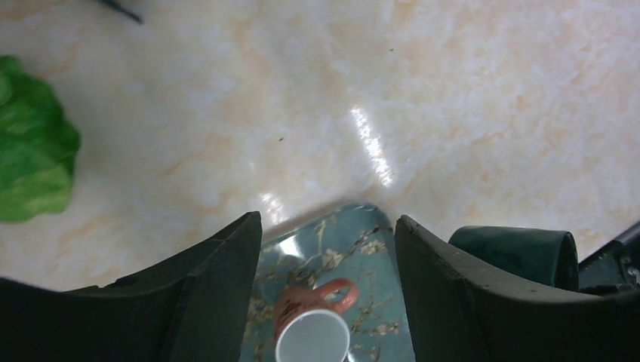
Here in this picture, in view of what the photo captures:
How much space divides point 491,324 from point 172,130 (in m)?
0.330

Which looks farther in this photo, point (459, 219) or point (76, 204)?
point (459, 219)

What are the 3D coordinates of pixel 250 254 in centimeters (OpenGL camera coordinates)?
(-3.0, -2.9, -12.8)

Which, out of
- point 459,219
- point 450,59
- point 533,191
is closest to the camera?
point 450,59

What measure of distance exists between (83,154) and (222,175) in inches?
5.01

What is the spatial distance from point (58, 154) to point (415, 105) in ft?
1.176

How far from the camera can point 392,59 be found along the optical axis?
1.248 ft

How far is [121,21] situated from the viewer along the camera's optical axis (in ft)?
0.987

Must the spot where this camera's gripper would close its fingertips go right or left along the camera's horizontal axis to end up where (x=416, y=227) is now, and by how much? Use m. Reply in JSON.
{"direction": "right", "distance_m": 0.034}

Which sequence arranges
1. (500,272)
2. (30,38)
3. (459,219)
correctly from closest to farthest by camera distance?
(500,272) < (30,38) < (459,219)

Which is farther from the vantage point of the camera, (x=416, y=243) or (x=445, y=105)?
(x=445, y=105)

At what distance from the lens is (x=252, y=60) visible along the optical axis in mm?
337

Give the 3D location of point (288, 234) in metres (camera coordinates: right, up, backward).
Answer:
(-0.041, -0.059, -0.363)

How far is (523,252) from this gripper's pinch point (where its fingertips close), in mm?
177

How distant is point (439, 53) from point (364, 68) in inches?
4.02

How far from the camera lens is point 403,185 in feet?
1.320

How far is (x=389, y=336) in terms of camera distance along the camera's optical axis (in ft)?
1.358

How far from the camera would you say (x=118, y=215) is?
0.318m

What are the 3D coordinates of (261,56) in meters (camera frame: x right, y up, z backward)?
(-0.067, 0.130, -0.339)

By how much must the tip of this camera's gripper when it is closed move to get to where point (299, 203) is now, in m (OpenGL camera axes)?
(-0.029, -0.006, -0.219)

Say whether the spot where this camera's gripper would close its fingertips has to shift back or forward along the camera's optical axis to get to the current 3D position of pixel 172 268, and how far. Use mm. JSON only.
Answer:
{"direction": "back", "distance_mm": 64}

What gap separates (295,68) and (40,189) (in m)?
0.253

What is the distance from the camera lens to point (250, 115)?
0.343 m

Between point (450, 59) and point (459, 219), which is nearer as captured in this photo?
point (450, 59)

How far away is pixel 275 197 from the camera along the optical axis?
1.181 ft

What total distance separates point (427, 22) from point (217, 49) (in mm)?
245

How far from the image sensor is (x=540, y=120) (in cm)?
45.1
